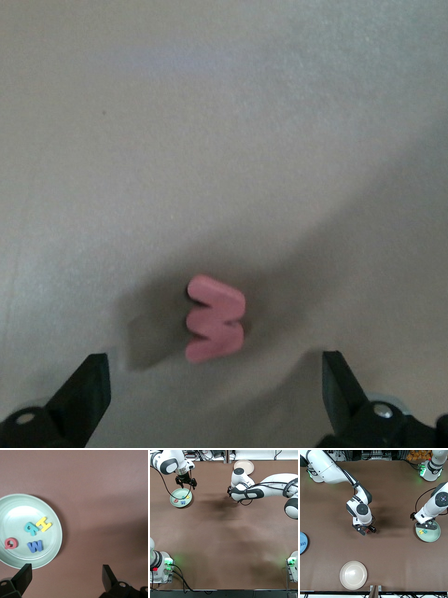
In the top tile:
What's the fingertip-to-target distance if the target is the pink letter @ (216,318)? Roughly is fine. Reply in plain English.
Right now, the pink letter @ (216,318) is 1in from the gripper tips.
